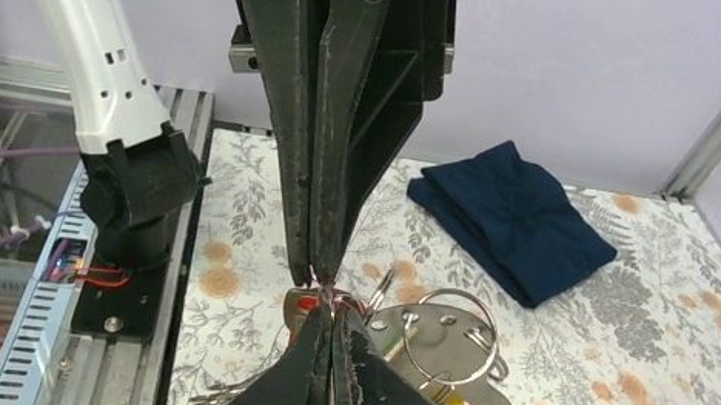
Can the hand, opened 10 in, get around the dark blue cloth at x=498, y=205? yes
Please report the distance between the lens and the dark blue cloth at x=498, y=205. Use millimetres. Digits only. 729
